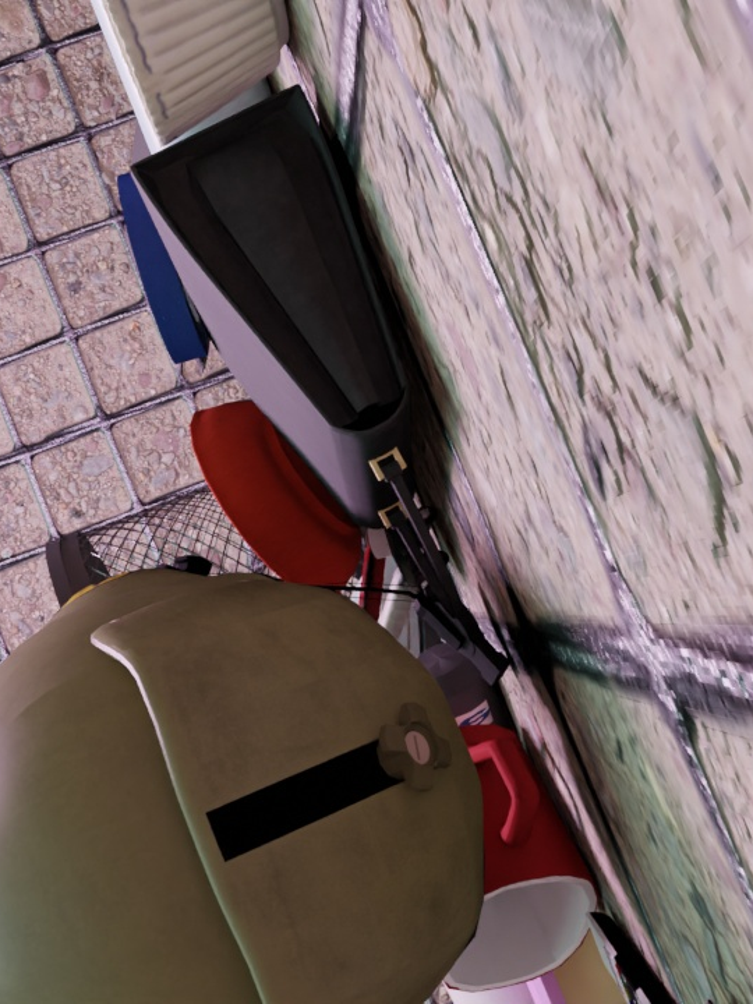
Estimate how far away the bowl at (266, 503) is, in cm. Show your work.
Edges: (201, 409), (345, 585)
True size ≈ 11.8 cm
Size in the image = √((345 - 201)² + (585 - 409)²) = 227 px
Focal length ≈ 1280 px
Distance = focal length · true size / size in the image = 1280 · 11.8 / 227 = 66.5 cm
